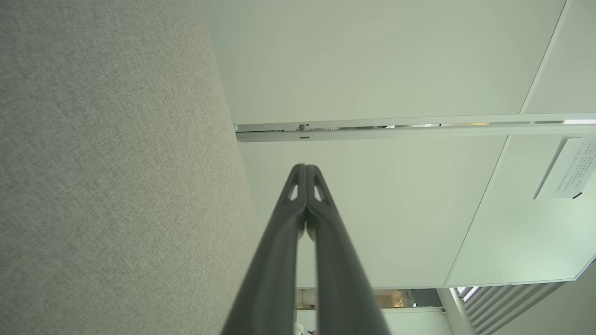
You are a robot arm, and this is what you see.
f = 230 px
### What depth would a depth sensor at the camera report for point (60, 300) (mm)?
approx. 132 mm

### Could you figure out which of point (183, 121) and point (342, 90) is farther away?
point (342, 90)

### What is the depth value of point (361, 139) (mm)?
approx. 826 mm

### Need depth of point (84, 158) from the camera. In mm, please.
approx. 149 mm

